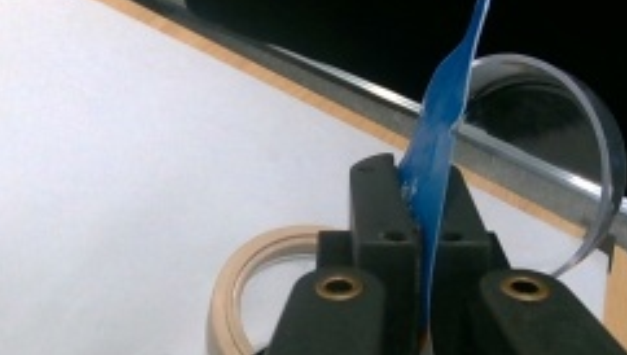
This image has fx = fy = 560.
Input: Could you estimate how far pixel [250, 275] is from the camera? Reply in plain English.
Output: Depth: 0.207 m.
Input: Can you see whether pixel [182, 58] or pixel [366, 185] is farther from the camera? Reply in plain English.
Output: That's pixel [182, 58].
Input: Which is the closer of the two, pixel [452, 325] or pixel [91, 291]? Reply in plain English.
Output: It looks like pixel [452, 325] is nearer.
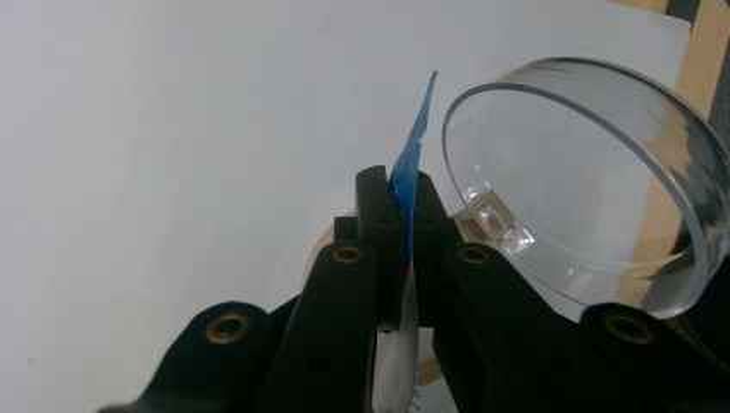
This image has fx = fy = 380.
Input: Could you estimate how far pixel [352, 322] is from the camera? Reply in plain English.
Output: Depth: 0.061 m.
Input: Can you see whether pixel [698, 95] or pixel [429, 277] is farther from the camera? Reply in plain English.
Output: That's pixel [698, 95].
Input: Which is the closer of the two, pixel [143, 36] or pixel [443, 305]? Reply in plain English.
Output: It looks like pixel [443, 305] is nearer.
